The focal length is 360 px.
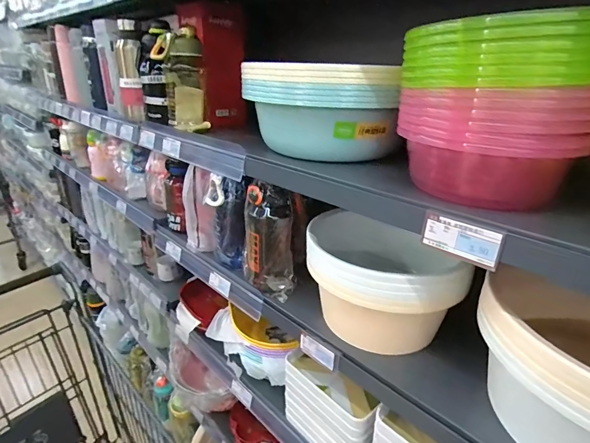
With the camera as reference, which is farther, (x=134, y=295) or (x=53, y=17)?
(x=134, y=295)

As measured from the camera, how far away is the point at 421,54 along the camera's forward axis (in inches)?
15.52

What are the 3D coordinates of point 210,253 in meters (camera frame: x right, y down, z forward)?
(-0.204, 0.076, 0.870)

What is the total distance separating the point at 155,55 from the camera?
0.715 meters

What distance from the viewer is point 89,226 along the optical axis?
159.1cm

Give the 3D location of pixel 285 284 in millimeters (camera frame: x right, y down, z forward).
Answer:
(-19, 123, 710)

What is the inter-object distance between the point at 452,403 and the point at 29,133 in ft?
7.039

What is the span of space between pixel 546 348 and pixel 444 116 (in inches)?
10.25

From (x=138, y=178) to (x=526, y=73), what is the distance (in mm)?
1022

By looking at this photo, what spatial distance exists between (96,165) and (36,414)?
30.20 inches

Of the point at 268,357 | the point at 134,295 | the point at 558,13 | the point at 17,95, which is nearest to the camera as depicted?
the point at 558,13

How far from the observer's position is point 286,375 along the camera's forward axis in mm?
735

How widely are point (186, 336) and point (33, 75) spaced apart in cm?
154.4

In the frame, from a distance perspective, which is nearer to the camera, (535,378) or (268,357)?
(535,378)

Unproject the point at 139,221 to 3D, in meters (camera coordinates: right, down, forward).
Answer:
(-0.510, -0.001, 1.185)

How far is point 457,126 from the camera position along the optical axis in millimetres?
395

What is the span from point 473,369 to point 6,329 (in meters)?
1.051

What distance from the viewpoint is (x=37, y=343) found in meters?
0.943

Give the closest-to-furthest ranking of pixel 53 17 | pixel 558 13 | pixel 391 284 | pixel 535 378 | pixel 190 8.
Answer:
pixel 558 13 → pixel 535 378 → pixel 391 284 → pixel 190 8 → pixel 53 17

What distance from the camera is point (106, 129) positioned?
1.041m

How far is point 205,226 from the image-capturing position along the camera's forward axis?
843 millimetres

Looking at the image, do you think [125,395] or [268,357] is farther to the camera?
[125,395]

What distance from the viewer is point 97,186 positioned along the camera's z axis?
1.348 meters
